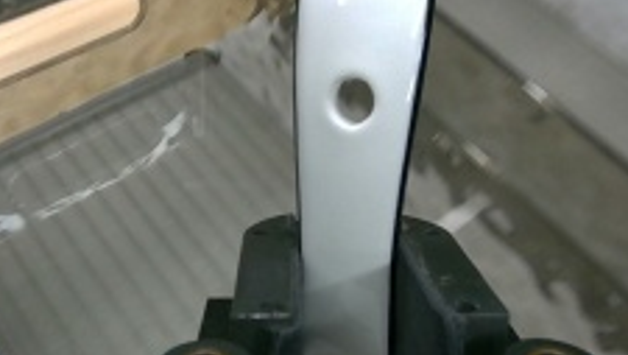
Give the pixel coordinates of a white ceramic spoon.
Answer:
(358,127)

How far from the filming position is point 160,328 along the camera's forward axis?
22.5 cm

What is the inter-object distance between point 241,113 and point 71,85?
3.07 inches

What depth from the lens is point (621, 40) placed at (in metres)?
0.347

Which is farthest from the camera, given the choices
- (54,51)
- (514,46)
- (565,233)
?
(514,46)

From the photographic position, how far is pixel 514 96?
0.227 meters

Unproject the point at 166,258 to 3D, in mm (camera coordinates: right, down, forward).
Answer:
(-60, 33, 243)

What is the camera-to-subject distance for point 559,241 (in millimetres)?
187

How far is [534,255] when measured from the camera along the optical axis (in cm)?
19.9

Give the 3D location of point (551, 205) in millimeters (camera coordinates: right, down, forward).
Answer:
(92, 11, 239)

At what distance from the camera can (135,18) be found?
27.2 cm

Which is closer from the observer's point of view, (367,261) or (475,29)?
(367,261)

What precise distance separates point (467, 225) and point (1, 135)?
20.0cm

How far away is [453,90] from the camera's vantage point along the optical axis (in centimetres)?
24.7

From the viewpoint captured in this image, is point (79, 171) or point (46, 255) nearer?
point (46, 255)

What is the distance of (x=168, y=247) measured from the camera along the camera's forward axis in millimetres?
246

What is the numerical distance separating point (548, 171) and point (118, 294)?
17.1 centimetres

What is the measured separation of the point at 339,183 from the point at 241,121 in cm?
21.0
